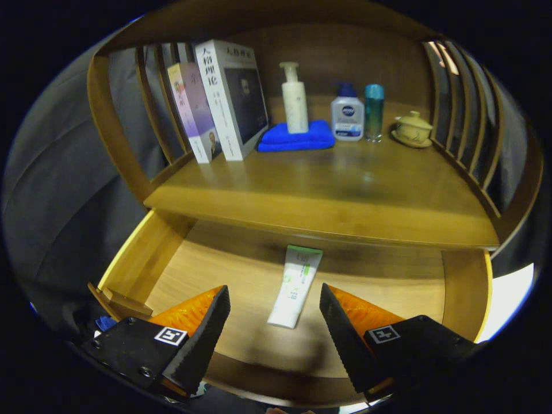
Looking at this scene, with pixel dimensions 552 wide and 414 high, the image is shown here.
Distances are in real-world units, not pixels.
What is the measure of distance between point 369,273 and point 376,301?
50 millimetres

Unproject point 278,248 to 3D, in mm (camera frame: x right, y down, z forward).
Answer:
(4, 77, 297)

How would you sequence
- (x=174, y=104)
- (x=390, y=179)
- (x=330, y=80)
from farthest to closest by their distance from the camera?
(x=330, y=80)
(x=174, y=104)
(x=390, y=179)

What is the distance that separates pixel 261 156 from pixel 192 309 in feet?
0.914

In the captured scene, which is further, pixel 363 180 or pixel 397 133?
pixel 397 133

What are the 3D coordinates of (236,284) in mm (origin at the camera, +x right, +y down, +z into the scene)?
(-61, 135, 259)

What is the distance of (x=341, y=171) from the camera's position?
0.242 meters

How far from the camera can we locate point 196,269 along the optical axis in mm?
285

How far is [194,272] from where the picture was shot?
0.923ft

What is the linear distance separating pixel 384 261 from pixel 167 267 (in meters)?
0.372

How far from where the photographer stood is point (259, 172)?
0.879 ft

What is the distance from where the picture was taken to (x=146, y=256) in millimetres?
248

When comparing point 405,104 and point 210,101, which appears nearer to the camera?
point 210,101

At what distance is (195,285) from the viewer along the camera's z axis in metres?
0.262

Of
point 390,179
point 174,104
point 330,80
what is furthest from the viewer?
point 330,80

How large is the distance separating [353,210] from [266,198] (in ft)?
0.326

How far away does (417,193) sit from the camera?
0.187m

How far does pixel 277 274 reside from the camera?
0.863 feet

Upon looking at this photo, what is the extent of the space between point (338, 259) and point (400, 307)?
13.2 centimetres

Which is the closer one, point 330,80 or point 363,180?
point 363,180

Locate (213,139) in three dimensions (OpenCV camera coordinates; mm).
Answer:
(-117, -146, 320)

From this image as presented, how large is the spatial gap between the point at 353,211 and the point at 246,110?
26.2cm

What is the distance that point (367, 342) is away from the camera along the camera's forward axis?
56 millimetres
